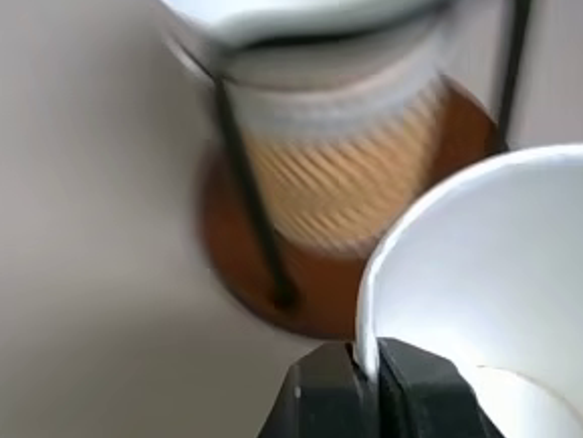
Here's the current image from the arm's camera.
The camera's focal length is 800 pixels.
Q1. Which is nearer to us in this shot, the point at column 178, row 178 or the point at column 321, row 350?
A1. The point at column 321, row 350.

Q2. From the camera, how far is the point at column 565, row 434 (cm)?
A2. 14.3 cm.

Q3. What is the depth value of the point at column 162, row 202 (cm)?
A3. 28.9 cm.

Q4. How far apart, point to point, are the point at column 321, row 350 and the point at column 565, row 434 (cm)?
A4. 7.8 cm.

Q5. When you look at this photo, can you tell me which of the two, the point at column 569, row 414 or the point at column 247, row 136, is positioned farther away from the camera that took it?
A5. The point at column 247, row 136.

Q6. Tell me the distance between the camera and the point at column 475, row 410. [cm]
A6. 7.1 cm.

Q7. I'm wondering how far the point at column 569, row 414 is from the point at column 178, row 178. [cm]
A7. 18.2 cm.

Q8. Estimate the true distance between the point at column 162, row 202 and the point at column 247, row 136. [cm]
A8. 9.9 cm.

